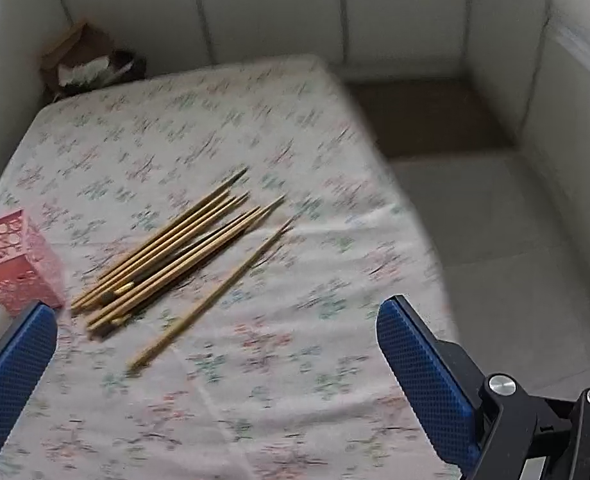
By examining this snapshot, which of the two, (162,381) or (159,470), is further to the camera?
(162,381)

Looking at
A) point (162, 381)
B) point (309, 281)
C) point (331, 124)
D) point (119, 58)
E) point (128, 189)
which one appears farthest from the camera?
point (119, 58)

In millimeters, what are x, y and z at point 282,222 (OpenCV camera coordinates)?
(-14, -19, 451)

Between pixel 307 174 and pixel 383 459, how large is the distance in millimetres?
342

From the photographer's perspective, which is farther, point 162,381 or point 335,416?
point 162,381

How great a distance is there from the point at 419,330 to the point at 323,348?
10.12 inches

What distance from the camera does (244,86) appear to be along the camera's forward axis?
631 millimetres

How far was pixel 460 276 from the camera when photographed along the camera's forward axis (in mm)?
747

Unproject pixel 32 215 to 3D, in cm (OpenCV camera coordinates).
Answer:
(-37.3, -2.8, 47.6)

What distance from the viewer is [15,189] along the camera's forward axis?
50.6 centimetres

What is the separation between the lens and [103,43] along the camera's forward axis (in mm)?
819

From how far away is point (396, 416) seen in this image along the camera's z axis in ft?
1.000

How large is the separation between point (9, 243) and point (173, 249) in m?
0.197

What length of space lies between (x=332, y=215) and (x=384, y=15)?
2.731 feet

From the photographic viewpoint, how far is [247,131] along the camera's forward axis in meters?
0.559

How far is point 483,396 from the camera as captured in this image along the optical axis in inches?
3.10

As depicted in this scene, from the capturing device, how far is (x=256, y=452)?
294mm
